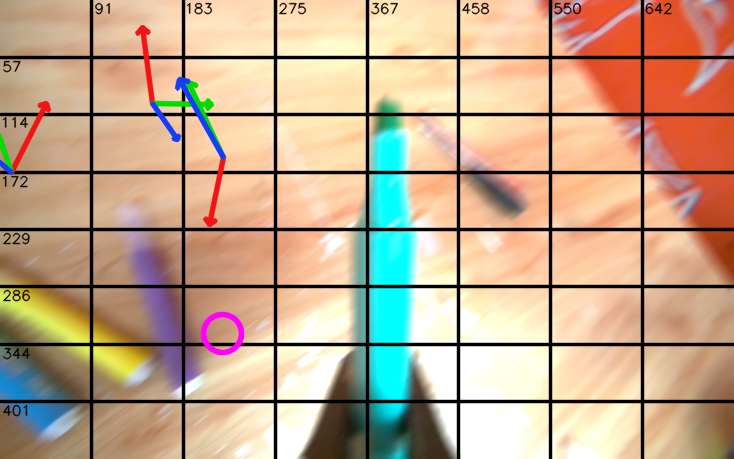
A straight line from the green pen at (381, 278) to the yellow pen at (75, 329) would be 22.1 cm long.
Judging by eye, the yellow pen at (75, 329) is 16.1 cm from the camera.
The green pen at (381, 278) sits 5.7 cm from the camera.
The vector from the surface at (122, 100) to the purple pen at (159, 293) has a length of 17.0 cm.
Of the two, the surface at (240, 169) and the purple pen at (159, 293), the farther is the surface at (240, 169).
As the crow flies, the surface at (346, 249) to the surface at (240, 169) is 11.9 cm.
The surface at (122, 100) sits 22.7 cm from the camera.
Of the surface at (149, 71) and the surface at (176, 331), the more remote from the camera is the surface at (149, 71).
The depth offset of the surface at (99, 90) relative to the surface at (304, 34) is -8.8 cm.
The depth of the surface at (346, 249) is 23.9 cm.
